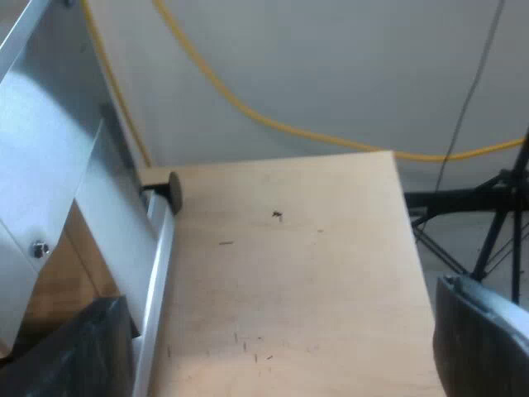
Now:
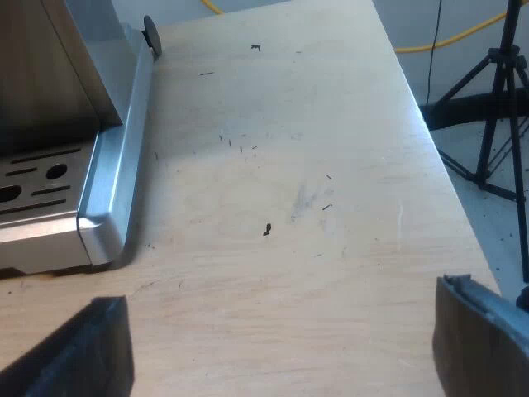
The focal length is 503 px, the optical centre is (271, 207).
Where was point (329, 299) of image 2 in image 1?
out of view
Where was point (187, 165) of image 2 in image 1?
[199, 369]
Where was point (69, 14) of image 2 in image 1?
[101, 259]
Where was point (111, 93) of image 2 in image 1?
[133, 308]
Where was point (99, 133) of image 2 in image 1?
hidden
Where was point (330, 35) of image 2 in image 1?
[353, 214]
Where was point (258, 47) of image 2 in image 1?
[279, 216]
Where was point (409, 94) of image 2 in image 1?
[429, 313]
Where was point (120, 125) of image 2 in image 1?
[137, 335]
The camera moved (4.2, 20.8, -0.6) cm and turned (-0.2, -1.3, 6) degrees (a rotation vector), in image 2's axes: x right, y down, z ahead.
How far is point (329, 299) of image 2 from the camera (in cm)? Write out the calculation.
In image 1: out of view, so can't triangulate
Estimated depth ≈ 38.2 cm
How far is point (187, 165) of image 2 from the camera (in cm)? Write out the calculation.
In image 1: (199, 369)
Lens distortion: small
Without the rotation = (199, 369) rotated by (0.2, 1.3, -6) degrees = (228, 373)
Disparity in y = 373 − 165 = 208 px
Pixels from centre = 373 − 207 = 166 px
Depth = (focal length × move down − pixels from centre × move ahead) / disparity = (503 × 20.8 − 166 × (-0.6)) / 208 = (10462.4 − (-99.6)) / 208 = 10562 / 208 = 50.8 cm
